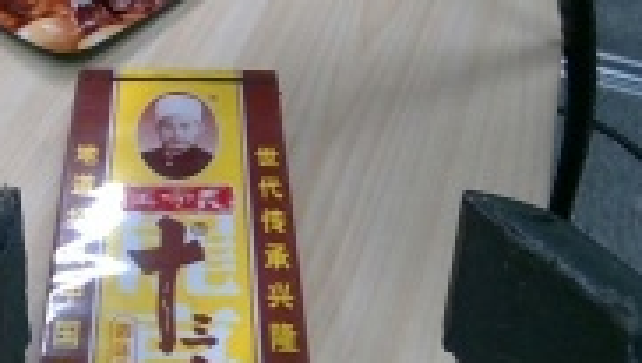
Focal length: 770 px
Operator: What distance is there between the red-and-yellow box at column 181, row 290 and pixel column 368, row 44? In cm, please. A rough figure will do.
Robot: Measured point to point, the red-and-yellow box at column 181, row 290 and pixel column 368, row 44 are 14cm apart.
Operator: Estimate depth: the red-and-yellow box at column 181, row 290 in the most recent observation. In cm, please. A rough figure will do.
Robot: The distance between the lens and the red-and-yellow box at column 181, row 290 in the most recent observation is 17cm.
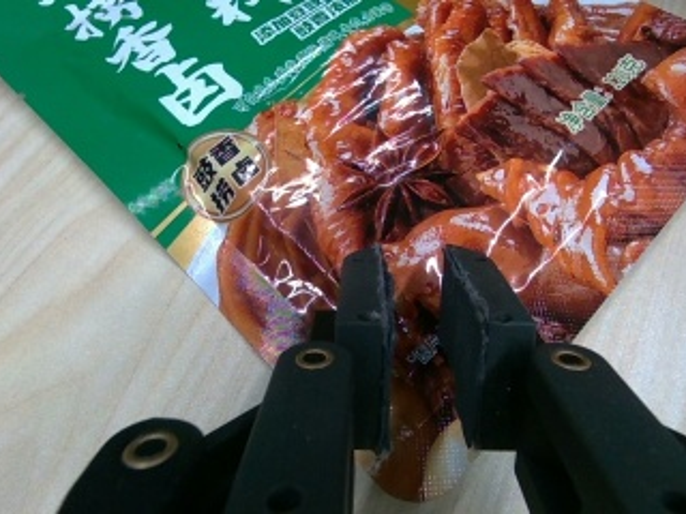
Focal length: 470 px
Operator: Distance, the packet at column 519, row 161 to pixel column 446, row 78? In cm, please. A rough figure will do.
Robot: Straight-line distance, the packet at column 519, row 161 to pixel column 446, row 78: 3cm.
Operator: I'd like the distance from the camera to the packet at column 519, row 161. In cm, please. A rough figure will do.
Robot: In this image, the depth of the packet at column 519, row 161 is roughly 12cm.
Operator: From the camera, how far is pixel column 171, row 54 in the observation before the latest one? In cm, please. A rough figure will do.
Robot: Measured from the camera, pixel column 171, row 54 in the observation before the latest one is 26cm away.
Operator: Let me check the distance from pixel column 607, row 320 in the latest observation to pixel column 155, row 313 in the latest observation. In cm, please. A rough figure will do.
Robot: The straight-line distance between pixel column 607, row 320 in the latest observation and pixel column 155, row 313 in the latest observation is 11cm.
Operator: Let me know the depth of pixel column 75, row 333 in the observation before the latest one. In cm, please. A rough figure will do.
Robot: Measured from the camera, pixel column 75, row 333 in the observation before the latest one is 16cm away.
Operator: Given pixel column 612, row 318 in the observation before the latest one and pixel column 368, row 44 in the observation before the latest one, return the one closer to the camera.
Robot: For pixel column 612, row 318 in the observation before the latest one versus pixel column 368, row 44 in the observation before the latest one, closer to the camera is pixel column 612, row 318 in the observation before the latest one.
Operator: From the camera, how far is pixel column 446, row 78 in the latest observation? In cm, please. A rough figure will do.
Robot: Pixel column 446, row 78 in the latest observation appears at a camera distance of 13cm.
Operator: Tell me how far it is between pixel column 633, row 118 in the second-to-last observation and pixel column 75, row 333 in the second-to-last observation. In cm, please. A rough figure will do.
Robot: Pixel column 633, row 118 in the second-to-last observation and pixel column 75, row 333 in the second-to-last observation sit about 125cm from each other.
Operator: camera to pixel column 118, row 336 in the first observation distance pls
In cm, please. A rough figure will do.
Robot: Pixel column 118, row 336 in the first observation sits 16cm from the camera.
